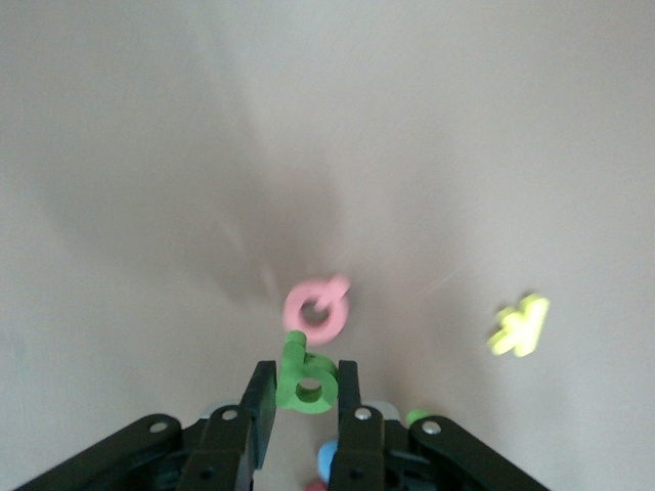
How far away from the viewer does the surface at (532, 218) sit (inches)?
approximately 8.3 in
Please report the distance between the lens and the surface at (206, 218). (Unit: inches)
approximately 7.9 in
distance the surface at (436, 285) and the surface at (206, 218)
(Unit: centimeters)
approximately 12.8 cm
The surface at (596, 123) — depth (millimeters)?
approximately 201 mm
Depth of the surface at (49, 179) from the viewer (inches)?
approximately 7.6 in
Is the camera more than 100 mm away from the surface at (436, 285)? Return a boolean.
true
